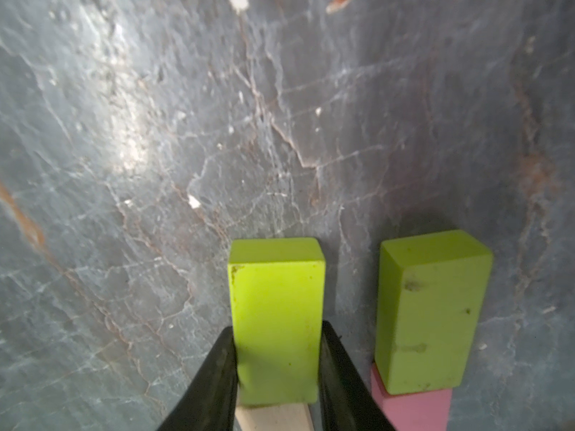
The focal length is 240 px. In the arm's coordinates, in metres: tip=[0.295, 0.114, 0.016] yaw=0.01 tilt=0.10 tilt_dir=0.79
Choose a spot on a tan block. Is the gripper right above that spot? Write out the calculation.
Tan block: at (273, 415)
Going straight down, the gripper lands at: (276, 346)
Error right in the picture ≈ -0.001 m
Error up in the picture ≈ -0.028 m
Picture right, in the arm's axes = (cos(yaw), sin(yaw)) = (cos(0.01), sin(0.01)) = (1.000, 0.010)
Picture up, in the arm's axes = (-sin(yaw), cos(yaw)) = (-0.010, 1.000)
Move = error right × picture right + error up × picture up = -0.001 × (1.000, 0.010) + (-0.028) × (-0.010, 1.000) = (-0.001, -0.028) m
Target = tip + move = (0.295, 0.114) + (-0.001, -0.028) = (0.294, 0.086) m
Length of the move = √((-0.001)² + (-0.028)²) = 0.028 m
Lined up (within 0.02 m)? 0.028 ≥ 0.02, so no
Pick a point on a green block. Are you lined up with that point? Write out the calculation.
Green block: at (277, 287)
Going straight down, the gripper lands at: (276, 346)
Error right in the picture ≈ -0.001 m
Error up in the picture ≈ 0.034 m
Picture right, in the arm's axes = (cos(yaw), sin(yaw)) = (cos(0.01), sin(0.01)) = (1.000, 0.010)
Picture up, in the arm's axes = (-sin(yaw), cos(yaw)) = (-0.010, 1.000)
Move = error right × picture right + error up × picture up = -0.001 × (1.000, 0.010) + 0.034 × (-0.010, 1.000) = (-0.001, 0.034) m
Target = tip + move = (0.295, 0.114) + (-0.001, 0.034) = (0.294, 0.148) m
Length of the move = √((-0.001)² + 0.034²) = 0.034 m
Lined up (within 0.02 m)? 0.034 ≥ 0.02, so no
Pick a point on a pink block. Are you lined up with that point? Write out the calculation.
Pink block: at (413, 408)
Going straight down, the gripper lands at: (276, 346)
Error right in the picture ≈ 0.059 m
Error up in the picture ≈ -0.028 m
Picture right, in the arm's axes = (cos(yaw), sin(yaw)) = (cos(0.01), sin(0.01)) = (1.000, 0.010)
Picture up, in the arm's axes = (-sin(yaw), cos(yaw)) = (-0.010, 1.000)
Move = error right × picture right + error up × picture up = 0.059 × (1.000, 0.010) + (-0.028) × (-0.010, 1.000) = (0.059, -0.027) m
Target = tip + move = (0.295, 0.114) + (0.059, -0.027) = (0.354, 0.087) m
Length of the move = √(0.059² + (-0.027)²) = 0.065 m
Lined up (within 0.02 m)? 0.065 ≥ 0.02, so no
